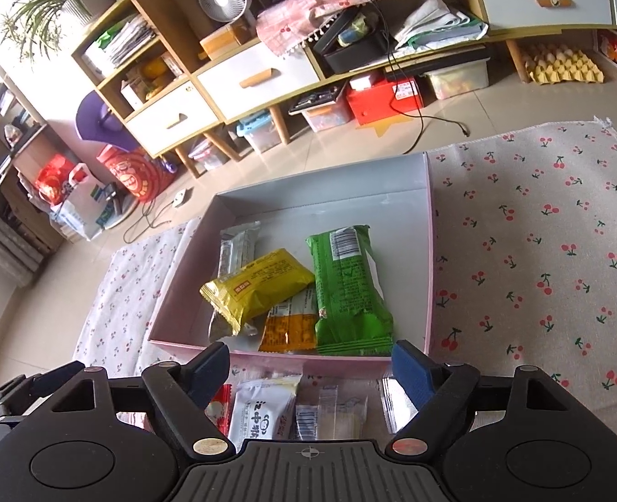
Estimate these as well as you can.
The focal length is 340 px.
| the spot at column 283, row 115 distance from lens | 115 centimetres |
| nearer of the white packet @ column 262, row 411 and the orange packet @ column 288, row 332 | The white packet |
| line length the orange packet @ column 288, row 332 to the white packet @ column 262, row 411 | 7 centimetres |
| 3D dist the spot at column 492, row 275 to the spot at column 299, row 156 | 95 centimetres |
